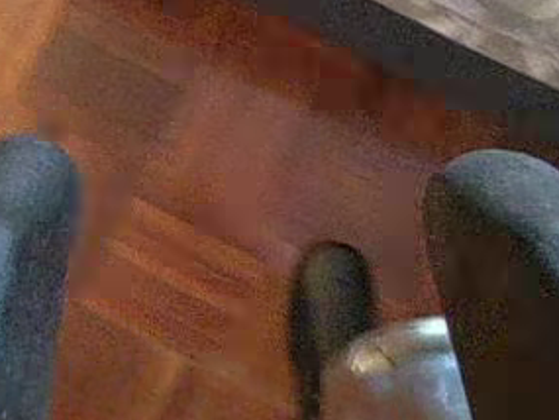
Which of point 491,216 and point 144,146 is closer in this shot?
point 491,216

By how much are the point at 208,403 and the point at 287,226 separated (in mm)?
163

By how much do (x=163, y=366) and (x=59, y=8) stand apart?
0.316 meters

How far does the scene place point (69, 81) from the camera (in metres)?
0.648

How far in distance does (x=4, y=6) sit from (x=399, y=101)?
350 mm

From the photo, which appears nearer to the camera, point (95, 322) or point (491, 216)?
point (491, 216)

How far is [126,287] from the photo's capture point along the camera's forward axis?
662 millimetres

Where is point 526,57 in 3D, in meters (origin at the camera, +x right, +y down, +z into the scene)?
(0.145, -0.091, 0.476)

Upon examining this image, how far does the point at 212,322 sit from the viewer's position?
67.5 cm

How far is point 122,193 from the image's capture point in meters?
0.659

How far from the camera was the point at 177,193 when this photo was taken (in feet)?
2.186

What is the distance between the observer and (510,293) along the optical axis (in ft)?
0.274

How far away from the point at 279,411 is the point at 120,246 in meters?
0.195

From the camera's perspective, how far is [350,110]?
0.688 meters

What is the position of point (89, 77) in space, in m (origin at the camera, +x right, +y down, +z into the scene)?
(-0.163, -0.112, 0.651)

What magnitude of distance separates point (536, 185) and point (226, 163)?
23.15 inches

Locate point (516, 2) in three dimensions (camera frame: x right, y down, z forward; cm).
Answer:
(12.0, -10.6, 40.5)

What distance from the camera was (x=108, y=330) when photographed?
66.1 cm

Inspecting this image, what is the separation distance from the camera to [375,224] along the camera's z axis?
69.4cm

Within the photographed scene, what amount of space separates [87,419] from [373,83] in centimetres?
37.6
